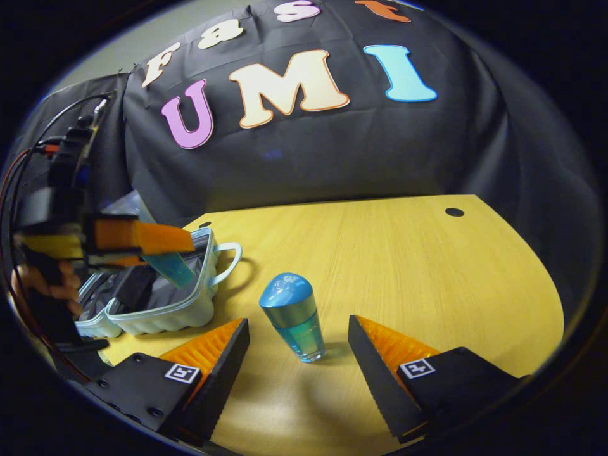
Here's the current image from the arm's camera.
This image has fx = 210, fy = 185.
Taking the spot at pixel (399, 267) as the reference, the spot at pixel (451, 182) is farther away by 0.199 m.
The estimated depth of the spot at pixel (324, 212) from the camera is 0.597 m.
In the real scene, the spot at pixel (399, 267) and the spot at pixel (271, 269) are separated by 0.239 m, point to point.
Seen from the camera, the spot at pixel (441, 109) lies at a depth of 0.396 m.
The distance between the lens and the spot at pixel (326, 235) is 0.470 m.
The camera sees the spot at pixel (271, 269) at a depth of 0.388 m.
